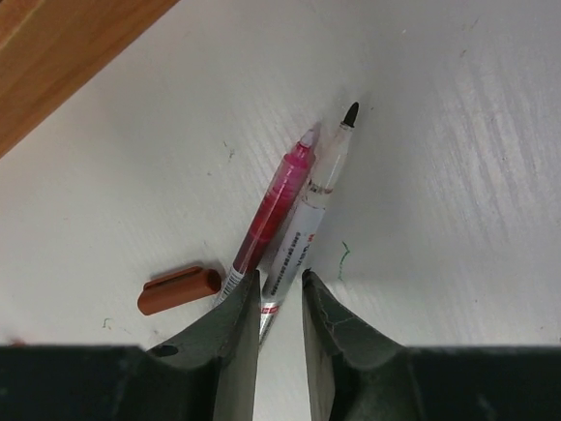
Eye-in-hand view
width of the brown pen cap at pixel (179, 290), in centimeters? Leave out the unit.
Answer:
1.5
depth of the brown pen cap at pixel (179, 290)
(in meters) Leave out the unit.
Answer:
0.165
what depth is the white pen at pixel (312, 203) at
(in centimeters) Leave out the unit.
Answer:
13.5
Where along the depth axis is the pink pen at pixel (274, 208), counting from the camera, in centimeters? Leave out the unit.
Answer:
13.8
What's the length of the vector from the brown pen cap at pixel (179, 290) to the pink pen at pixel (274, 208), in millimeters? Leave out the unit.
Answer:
60
